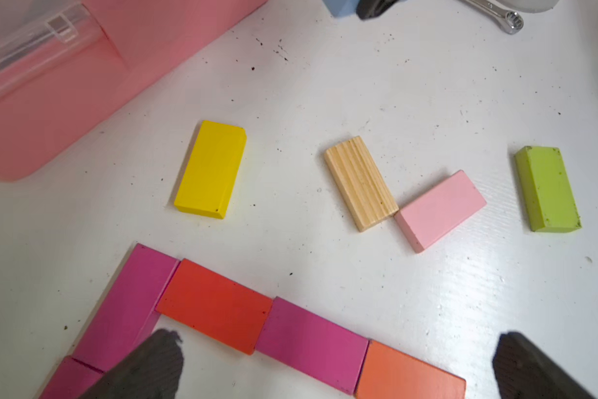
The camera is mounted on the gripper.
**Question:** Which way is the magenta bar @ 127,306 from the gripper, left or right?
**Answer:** left

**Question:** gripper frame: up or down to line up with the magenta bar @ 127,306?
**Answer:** down

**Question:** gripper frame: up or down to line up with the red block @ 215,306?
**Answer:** down

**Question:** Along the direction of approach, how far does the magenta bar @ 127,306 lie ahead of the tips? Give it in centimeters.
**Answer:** approximately 6.7 cm

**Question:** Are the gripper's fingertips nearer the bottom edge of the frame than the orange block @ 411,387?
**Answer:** no

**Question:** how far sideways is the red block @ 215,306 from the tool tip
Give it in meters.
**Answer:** 0.071 m left

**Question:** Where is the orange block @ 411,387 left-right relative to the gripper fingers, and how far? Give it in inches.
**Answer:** 1.6 in right

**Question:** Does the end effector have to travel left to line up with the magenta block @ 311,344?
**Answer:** yes

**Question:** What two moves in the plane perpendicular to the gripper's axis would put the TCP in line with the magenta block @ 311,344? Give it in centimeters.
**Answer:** 1.6 cm left, then 8.3 cm down

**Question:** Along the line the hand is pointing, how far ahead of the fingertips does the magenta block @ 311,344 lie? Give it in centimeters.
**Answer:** approximately 6.0 cm

